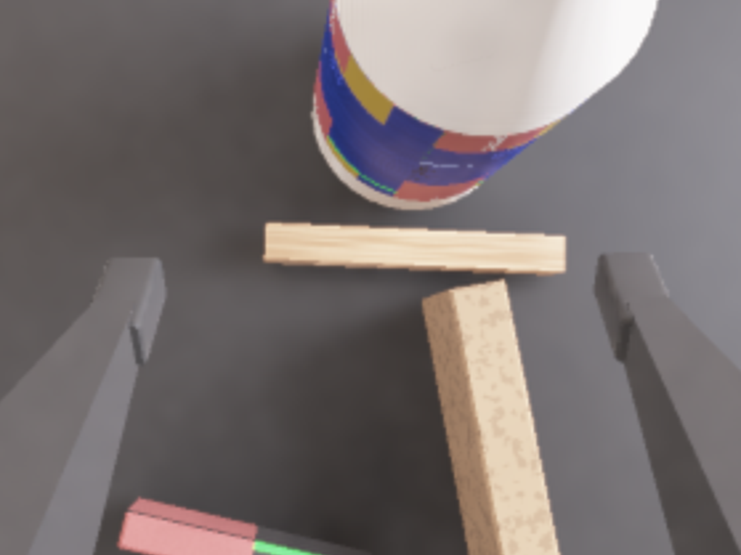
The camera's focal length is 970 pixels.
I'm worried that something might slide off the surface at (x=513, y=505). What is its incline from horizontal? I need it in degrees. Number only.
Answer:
0
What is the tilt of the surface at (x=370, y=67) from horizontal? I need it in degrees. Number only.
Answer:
89
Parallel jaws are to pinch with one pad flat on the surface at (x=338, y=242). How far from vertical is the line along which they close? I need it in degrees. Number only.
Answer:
0
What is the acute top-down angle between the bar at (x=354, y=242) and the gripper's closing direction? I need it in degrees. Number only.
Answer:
2
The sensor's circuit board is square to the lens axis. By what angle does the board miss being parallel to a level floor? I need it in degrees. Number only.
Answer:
7
